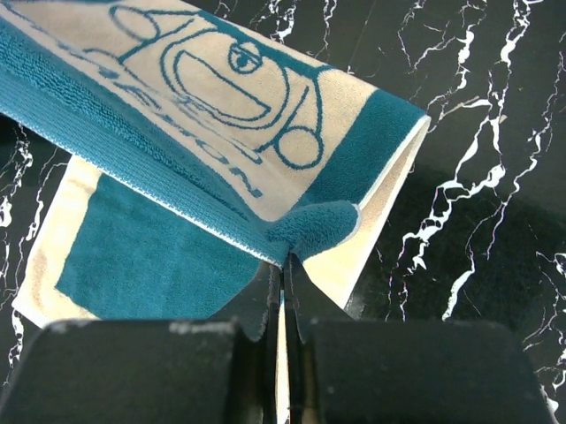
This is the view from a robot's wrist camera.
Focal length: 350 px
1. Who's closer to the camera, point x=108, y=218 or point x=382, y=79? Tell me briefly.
Point x=382, y=79, I think.
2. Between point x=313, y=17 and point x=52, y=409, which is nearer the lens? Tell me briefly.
I'd say point x=52, y=409.
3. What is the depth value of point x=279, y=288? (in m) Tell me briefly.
About 0.105 metres from the camera.
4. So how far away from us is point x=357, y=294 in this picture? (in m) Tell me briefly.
Looks like 0.313 metres.
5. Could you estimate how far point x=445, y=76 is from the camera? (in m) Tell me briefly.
That's 0.305 metres.
